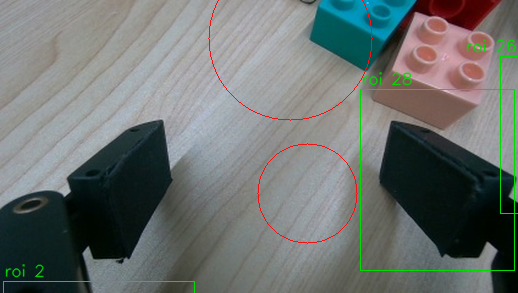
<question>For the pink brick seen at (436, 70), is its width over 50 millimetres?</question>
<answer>no</answer>
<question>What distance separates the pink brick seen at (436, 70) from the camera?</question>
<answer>100 millimetres</answer>
